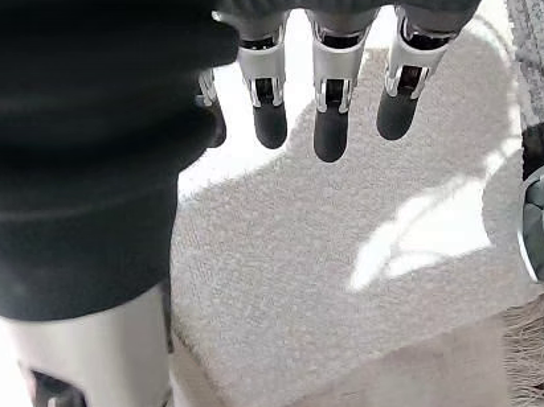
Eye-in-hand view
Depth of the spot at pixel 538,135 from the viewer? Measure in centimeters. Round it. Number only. 48
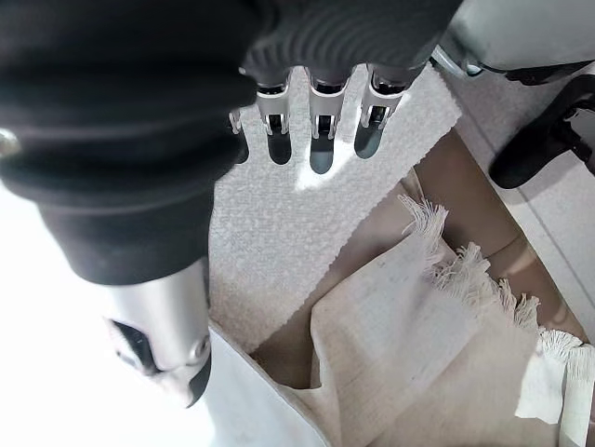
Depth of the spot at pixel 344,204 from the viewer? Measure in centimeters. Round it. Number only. 30
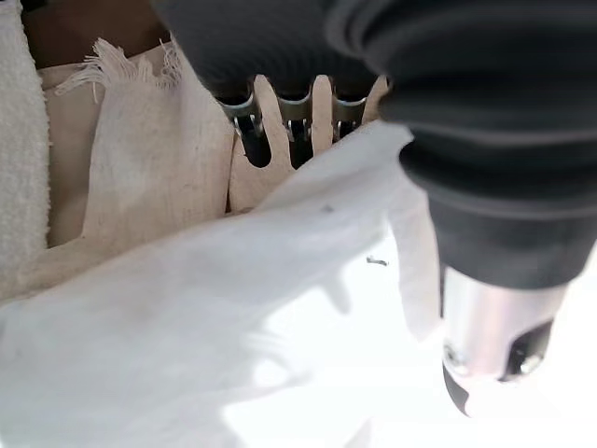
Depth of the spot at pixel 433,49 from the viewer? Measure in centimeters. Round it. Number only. 6
